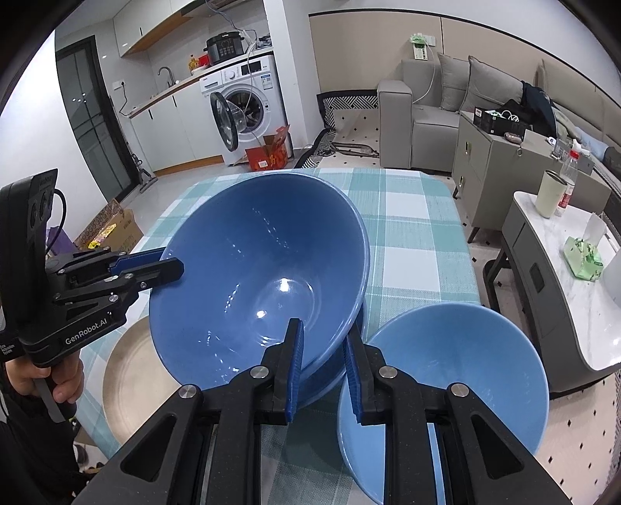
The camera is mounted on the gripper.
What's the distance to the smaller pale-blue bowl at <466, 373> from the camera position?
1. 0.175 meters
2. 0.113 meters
1. 0.175 meters
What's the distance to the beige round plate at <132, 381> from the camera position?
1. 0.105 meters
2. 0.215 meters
2. 0.215 meters
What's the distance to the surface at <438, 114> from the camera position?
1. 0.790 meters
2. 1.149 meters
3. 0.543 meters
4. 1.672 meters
2. 1.149 meters
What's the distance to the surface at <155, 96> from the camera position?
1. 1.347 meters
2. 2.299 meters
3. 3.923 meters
1. 1.347 meters
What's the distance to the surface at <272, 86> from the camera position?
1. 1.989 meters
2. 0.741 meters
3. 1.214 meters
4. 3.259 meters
3. 1.214 meters
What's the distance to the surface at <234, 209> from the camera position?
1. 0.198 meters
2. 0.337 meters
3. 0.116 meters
1. 0.198 meters
